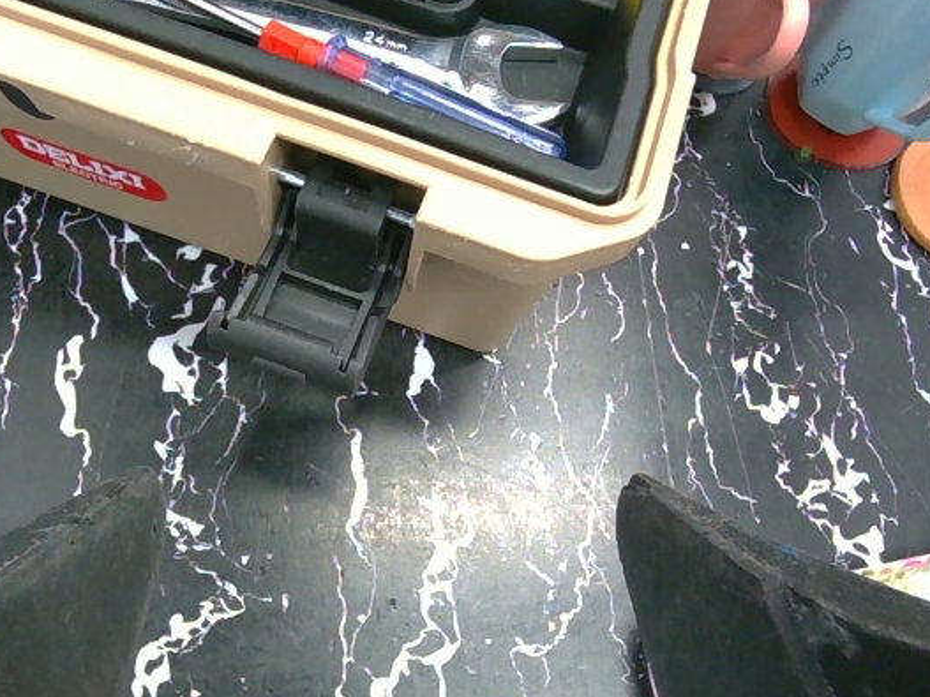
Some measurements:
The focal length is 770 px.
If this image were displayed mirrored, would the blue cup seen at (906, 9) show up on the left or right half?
left
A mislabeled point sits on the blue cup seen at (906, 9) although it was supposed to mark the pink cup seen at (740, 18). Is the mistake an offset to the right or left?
right
